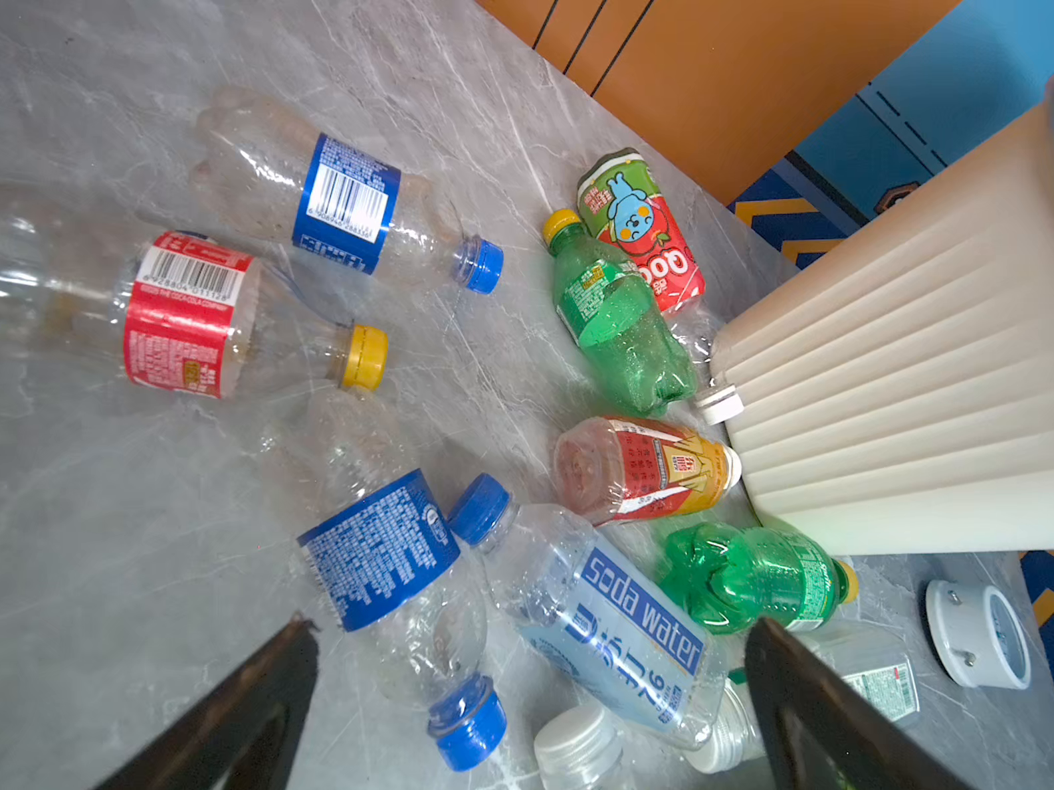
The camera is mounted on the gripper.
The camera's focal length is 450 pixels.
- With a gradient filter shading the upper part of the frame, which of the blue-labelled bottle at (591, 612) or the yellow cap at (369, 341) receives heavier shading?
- the yellow cap
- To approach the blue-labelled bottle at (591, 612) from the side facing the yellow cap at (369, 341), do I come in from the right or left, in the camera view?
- left
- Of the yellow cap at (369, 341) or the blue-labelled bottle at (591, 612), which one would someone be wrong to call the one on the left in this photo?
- the blue-labelled bottle
